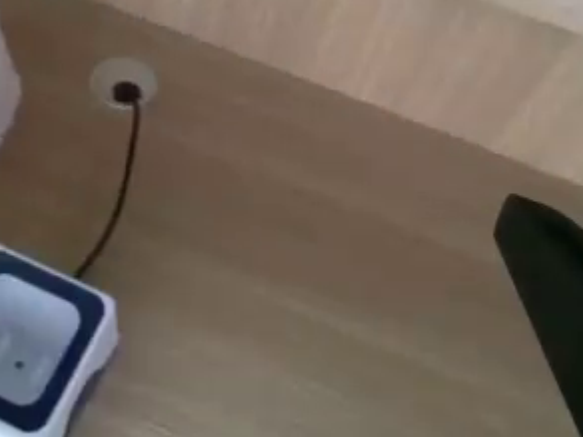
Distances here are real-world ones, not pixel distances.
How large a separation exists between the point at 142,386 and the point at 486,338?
267 mm

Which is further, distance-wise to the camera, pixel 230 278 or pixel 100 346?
pixel 230 278

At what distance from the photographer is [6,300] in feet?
1.235

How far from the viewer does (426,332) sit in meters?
0.516

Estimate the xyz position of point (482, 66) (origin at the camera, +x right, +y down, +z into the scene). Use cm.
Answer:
(14.6, -11.8, 54.4)

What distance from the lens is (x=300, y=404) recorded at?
0.460m

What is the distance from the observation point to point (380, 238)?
54.8cm

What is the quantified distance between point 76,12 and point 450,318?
417 mm

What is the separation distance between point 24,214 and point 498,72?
1.267ft

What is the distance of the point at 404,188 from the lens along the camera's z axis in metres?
0.576

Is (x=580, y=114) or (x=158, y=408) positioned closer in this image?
(x=158, y=408)

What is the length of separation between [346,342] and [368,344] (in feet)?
0.057

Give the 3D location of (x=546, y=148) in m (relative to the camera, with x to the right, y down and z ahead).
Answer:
(0.211, -0.058, 0.590)

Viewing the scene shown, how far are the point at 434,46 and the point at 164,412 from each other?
13.69 inches

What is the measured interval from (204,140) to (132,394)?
22.4cm

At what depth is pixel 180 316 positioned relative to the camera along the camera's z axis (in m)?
0.471

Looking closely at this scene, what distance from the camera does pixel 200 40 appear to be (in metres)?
0.597

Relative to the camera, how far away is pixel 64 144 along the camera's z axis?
1.708ft

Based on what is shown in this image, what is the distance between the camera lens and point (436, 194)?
0.582 metres

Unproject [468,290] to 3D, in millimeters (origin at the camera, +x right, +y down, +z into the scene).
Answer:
(139, 58, 544)

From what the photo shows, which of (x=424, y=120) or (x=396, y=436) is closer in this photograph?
(x=396, y=436)
